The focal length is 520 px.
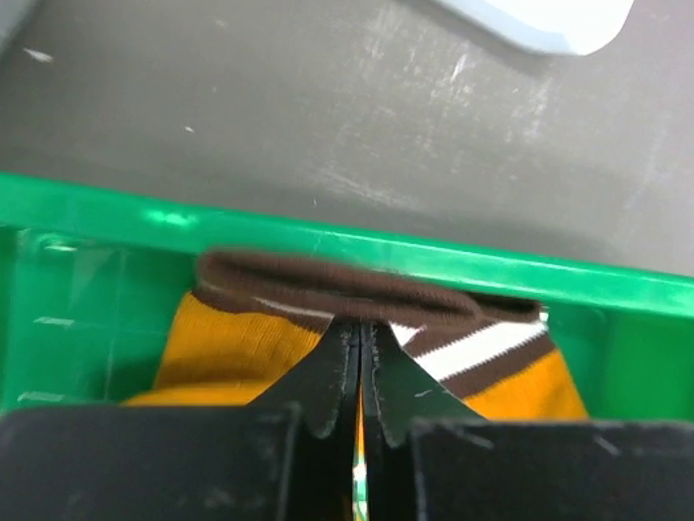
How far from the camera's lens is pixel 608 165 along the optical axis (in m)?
0.20

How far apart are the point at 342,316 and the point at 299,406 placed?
5.4 centimetres

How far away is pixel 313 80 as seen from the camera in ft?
0.59

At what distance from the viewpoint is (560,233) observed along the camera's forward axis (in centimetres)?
19.7

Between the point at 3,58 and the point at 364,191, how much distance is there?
0.13 metres

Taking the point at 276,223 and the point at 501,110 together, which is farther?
the point at 501,110

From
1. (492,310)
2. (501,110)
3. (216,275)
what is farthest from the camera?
(501,110)

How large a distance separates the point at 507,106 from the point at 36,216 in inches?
6.13

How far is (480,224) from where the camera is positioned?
0.633 feet

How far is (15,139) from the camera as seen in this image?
170 mm

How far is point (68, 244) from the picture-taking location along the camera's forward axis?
0.570 feet

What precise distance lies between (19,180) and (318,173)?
94 mm

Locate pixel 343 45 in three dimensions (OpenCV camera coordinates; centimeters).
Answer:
(-0.1, -7.5, 18.0)

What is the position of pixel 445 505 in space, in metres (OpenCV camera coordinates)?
(0.006, 0.015, 0.031)

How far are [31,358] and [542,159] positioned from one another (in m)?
0.20

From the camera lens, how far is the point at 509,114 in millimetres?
189

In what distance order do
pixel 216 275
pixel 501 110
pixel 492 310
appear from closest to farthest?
pixel 216 275
pixel 492 310
pixel 501 110

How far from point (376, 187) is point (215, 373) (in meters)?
0.09

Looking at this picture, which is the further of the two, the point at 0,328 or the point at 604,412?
the point at 604,412

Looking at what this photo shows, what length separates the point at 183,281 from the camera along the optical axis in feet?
0.59

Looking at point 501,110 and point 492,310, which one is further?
point 501,110

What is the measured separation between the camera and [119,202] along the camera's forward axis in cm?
11.6

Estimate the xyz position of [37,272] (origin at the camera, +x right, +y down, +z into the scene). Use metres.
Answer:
(-0.103, 0.004, 0.174)
